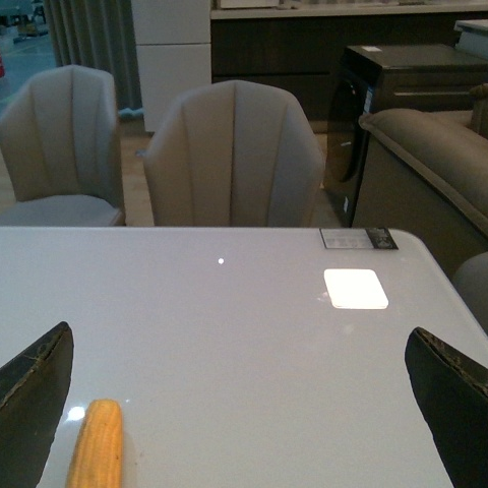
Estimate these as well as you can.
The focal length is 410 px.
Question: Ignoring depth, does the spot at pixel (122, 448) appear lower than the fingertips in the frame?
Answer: yes

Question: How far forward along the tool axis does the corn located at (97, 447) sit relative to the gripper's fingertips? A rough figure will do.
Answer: 16 centimeters

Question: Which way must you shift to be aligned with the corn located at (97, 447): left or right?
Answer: left

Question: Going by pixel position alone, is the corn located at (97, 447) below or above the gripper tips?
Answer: below

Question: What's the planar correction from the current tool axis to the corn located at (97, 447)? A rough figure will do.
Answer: left by 11 centimeters; down by 28 centimeters

